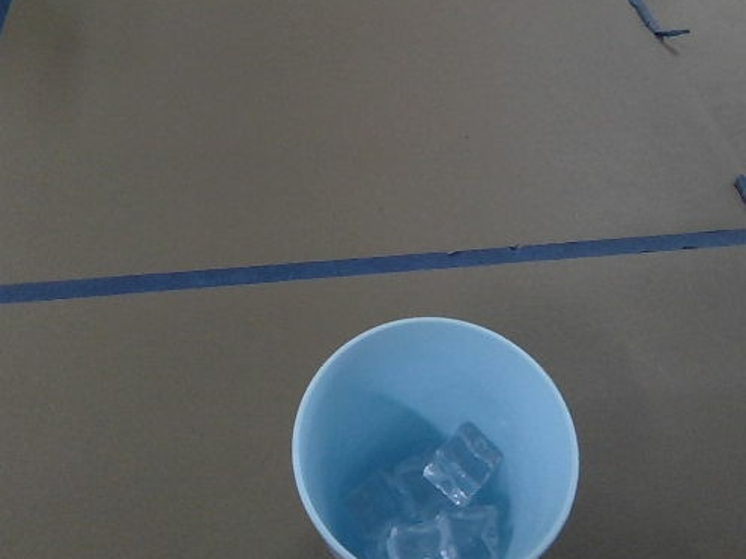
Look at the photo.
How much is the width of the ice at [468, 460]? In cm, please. 2.3 centimeters.
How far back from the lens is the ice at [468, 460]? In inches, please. 9.2 inches.
